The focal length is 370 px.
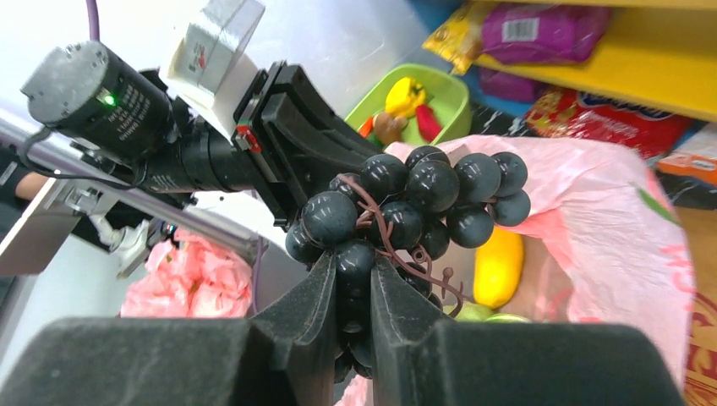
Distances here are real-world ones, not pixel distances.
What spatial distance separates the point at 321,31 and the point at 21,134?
554mm

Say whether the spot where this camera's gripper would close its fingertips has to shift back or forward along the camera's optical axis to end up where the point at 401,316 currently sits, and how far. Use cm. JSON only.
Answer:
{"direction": "back", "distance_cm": 7.0}

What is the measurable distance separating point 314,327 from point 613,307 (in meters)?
0.265

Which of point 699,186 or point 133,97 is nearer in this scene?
point 133,97

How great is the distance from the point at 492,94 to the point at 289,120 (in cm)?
55.3

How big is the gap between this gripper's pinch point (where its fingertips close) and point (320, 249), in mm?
17

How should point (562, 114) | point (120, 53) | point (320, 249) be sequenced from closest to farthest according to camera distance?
point (320, 249) < point (562, 114) < point (120, 53)

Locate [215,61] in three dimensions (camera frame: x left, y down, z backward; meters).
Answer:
(0.072, -0.073, -0.183)

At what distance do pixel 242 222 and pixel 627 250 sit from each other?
484mm

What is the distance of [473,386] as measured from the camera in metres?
0.030

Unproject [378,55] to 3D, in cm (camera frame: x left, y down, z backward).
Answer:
(-4.2, -32.9, -79.5)

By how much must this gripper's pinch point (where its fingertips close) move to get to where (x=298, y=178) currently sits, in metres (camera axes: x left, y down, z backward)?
(0.038, -0.037, -0.092)

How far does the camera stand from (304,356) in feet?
0.167

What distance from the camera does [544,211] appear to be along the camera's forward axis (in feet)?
0.955

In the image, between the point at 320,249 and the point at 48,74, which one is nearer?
the point at 320,249

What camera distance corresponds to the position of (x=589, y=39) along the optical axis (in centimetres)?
41.6

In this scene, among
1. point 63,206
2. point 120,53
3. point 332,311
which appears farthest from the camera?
point 63,206

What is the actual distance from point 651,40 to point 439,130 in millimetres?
351

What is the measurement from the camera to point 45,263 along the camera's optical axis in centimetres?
89.0

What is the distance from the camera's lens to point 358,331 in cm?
12.6

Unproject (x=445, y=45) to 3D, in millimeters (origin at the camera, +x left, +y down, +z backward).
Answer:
(-135, -254, -573)

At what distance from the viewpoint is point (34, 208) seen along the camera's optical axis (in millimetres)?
785

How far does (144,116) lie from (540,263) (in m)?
0.448

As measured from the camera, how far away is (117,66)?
0.663 feet

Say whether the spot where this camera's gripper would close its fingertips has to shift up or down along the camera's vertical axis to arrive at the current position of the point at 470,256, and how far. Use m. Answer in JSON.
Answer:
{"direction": "down", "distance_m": 0.053}

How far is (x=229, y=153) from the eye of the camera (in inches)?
9.41

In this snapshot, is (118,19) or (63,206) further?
(63,206)
